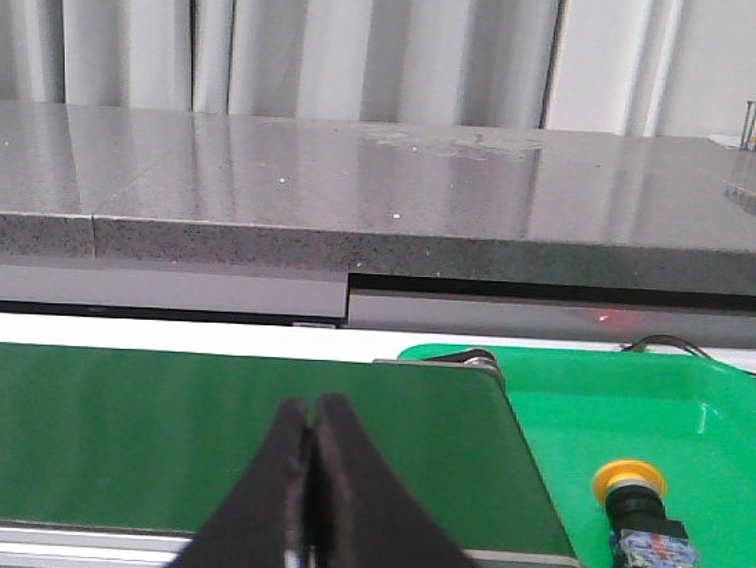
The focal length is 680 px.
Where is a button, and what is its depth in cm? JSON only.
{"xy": [647, 524], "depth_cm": 34.9}
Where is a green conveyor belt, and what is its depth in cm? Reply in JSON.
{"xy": [150, 432], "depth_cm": 33.8}
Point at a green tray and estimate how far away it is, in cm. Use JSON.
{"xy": [687, 426], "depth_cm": 48.4}
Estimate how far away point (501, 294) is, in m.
0.613
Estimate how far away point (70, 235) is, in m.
0.581
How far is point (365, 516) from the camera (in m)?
0.076
